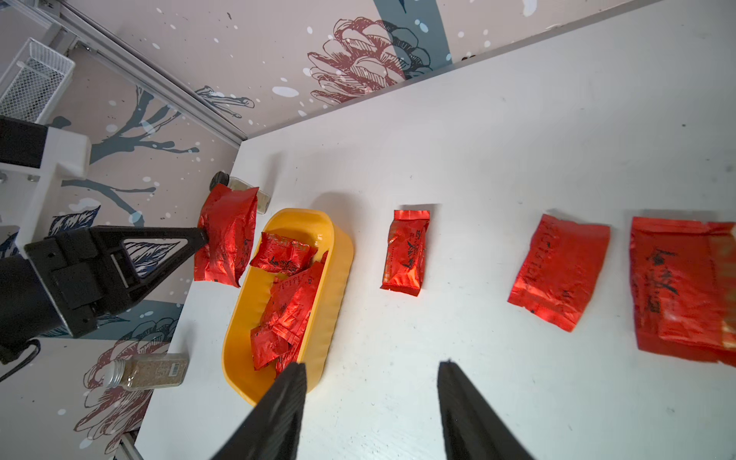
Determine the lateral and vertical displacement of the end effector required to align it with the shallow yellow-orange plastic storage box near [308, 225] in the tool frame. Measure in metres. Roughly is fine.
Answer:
Left: 0.10 metres and down: 0.10 metres
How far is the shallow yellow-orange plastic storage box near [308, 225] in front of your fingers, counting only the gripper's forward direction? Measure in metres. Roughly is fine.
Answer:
Approximately 0.31 metres
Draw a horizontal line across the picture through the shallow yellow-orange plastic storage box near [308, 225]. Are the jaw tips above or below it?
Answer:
Below
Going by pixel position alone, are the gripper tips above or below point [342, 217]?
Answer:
Below
